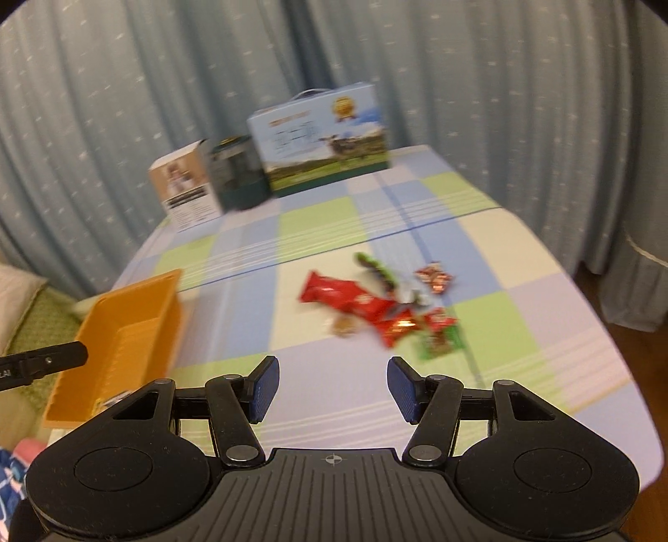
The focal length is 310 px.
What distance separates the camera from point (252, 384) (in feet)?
0.318

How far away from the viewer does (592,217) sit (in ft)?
3.036

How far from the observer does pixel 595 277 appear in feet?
3.785

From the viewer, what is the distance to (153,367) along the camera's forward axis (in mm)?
331

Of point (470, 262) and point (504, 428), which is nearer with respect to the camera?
point (504, 428)

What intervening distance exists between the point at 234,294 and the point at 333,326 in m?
0.191

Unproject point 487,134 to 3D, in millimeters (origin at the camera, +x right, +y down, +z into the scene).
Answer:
(475, -476, 798)

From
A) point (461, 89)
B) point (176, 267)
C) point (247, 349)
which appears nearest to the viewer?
point (247, 349)

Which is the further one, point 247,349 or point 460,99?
point 460,99

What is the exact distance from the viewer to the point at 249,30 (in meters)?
0.547

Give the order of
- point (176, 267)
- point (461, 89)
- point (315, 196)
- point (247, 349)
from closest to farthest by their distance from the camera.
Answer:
point (247, 349) → point (176, 267) → point (315, 196) → point (461, 89)

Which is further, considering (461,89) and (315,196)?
(461,89)

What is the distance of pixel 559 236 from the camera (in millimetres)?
1029

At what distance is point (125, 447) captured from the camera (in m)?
0.050

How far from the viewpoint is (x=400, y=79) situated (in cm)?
69.1

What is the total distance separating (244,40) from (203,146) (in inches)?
11.68

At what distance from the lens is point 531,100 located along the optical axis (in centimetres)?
75.1

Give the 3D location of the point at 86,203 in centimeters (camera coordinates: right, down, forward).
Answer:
(-90.6, -31.3, 85.4)

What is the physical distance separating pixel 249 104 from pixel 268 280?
2.057 ft

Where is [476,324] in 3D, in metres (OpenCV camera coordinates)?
(0.159, 0.040, 0.320)

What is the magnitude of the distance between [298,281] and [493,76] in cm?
88.2

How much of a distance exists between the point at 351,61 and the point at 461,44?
1.053 ft

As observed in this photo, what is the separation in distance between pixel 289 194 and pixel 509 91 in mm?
796
